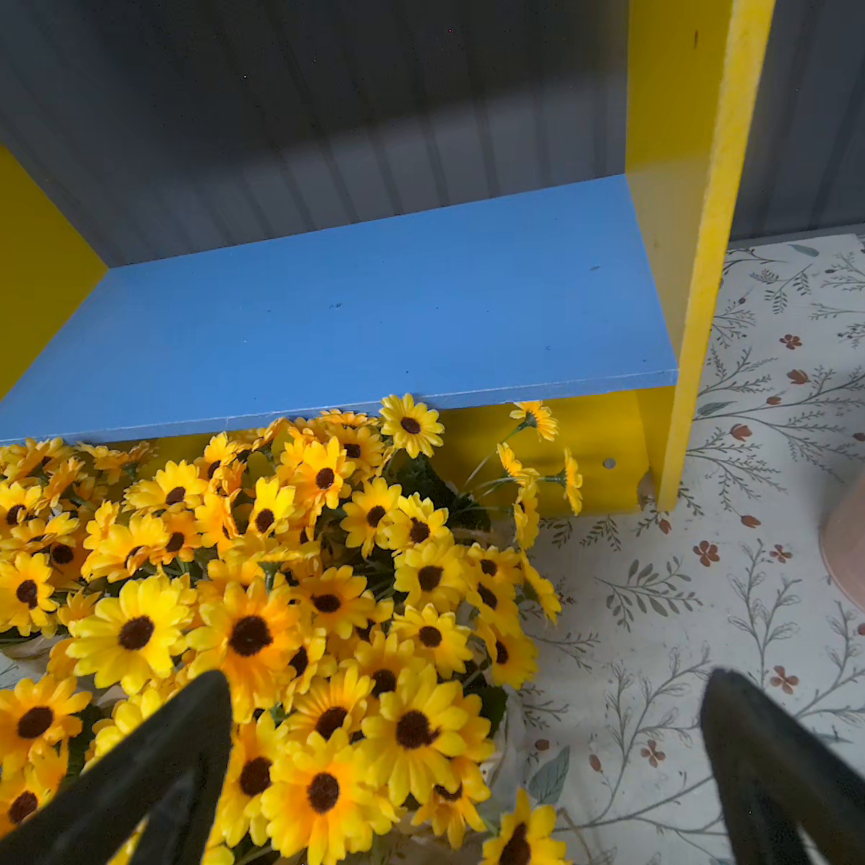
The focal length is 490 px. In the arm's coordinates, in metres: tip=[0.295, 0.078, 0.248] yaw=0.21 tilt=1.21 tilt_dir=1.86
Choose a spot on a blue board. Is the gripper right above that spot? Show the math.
Blue board: at (489, 301)
Where the gripper would land: (565, 827)
Error right in the image: about -0.011 m
Error up in the image: about 0.249 m
Image right, in the arm's axes = (cos(yaw), sin(yaw)) = (cos(0.21), sin(0.21)) = (0.978, 0.208)
Image up, in the arm's axes = (-sin(yaw), cos(yaw)) = (-0.208, 0.978)
Move = error right * image right + error up * image up = -0.011 * (0.978, 0.208) + 0.249 * (-0.208, 0.978) = (-0.063, 0.241) m
Target = tip + move = (0.295, 0.078) + (-0.063, 0.241) = (0.232, 0.319) m
Distance to move = sqrt((-0.063)^2 + 0.241^2) = 0.249 m
Lined up (within 0.02 m)? 0.249 >= 0.02, so no
